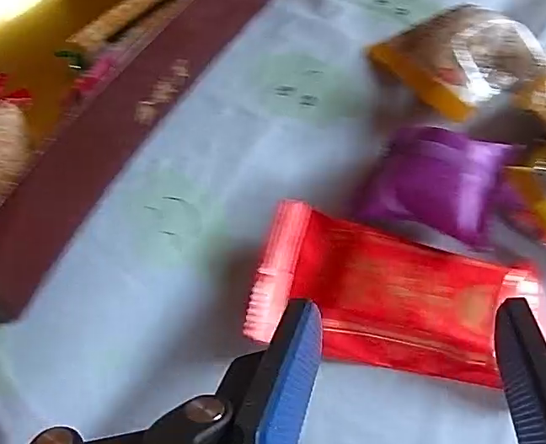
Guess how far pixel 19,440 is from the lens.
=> The camera depth at pixel 19,440 is 19.5 centimeters.
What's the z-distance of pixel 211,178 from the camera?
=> Pixel 211,178 is at a depth of 24.9 centimeters.
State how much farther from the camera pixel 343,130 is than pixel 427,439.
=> The distance from the camera to pixel 343,130 exceeds that to pixel 427,439 by 7.8 centimeters.
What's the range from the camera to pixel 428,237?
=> Relative to the camera, pixel 428,237 sits at a depth of 21.8 centimeters.
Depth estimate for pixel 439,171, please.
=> From where the picture was taken, pixel 439,171 is about 19.5 centimeters away.
